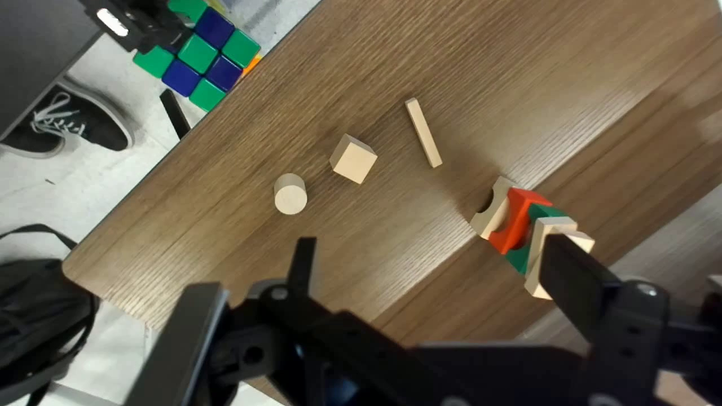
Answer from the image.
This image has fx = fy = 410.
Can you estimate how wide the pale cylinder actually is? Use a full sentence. In reality, the pale cylinder is 29 mm wide.
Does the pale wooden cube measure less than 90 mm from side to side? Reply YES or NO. YES
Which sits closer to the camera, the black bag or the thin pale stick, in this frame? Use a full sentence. For the black bag versus the thin pale stick, closer to the camera is the thin pale stick.
